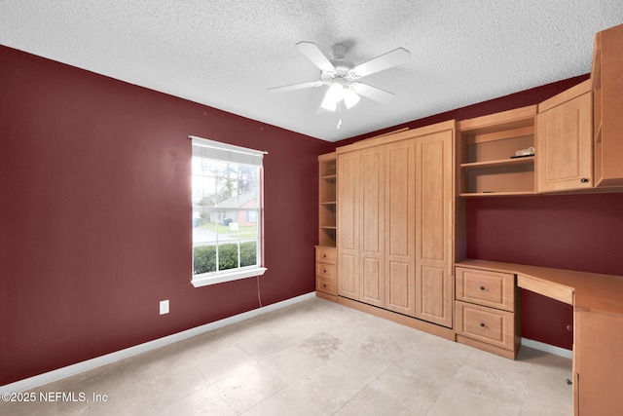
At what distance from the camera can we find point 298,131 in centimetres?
398

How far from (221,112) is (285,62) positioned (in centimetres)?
139

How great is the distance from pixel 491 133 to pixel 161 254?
3.92 m

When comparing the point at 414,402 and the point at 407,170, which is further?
the point at 407,170

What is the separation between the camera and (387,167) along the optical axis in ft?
10.9

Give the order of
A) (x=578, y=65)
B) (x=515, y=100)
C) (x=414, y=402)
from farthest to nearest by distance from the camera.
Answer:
1. (x=515, y=100)
2. (x=578, y=65)
3. (x=414, y=402)

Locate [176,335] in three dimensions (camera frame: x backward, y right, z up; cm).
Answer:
(-275, -147, -139)

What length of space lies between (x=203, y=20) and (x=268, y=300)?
3.21m

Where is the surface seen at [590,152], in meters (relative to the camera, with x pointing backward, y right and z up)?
(-1.88, 2.08, 0.41)

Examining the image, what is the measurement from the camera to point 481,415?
1723 millimetres

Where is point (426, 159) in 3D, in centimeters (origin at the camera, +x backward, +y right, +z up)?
(-297, 136, 57)

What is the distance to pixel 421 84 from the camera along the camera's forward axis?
8.27ft

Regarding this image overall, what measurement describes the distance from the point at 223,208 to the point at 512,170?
133 inches

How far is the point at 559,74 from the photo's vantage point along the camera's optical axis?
7.72 feet

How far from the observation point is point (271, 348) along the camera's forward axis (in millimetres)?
2586

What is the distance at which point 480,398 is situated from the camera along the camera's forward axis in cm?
188

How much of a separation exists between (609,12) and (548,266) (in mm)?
2127

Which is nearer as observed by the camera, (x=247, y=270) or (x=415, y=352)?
(x=415, y=352)

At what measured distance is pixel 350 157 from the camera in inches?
149

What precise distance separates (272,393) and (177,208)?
2040mm

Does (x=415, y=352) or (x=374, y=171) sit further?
(x=374, y=171)

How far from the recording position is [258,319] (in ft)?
10.9

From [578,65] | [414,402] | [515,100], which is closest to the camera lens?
[414,402]
